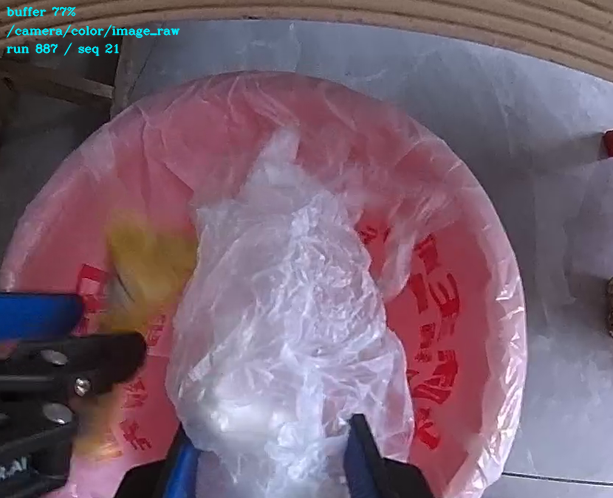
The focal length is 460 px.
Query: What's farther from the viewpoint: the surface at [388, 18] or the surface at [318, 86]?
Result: The more distant is the surface at [318, 86].
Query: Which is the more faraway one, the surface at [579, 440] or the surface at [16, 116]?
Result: I'd go with the surface at [16, 116].
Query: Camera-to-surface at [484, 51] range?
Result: Looks like 57.2 centimetres.
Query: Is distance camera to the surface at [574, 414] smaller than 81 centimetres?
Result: Yep
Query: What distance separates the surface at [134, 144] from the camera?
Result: I'd estimate 22.9 centimetres.
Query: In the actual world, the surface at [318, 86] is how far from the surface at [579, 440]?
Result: Looks like 44.0 centimetres.
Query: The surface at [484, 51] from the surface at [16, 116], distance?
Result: I get 69.7 centimetres.
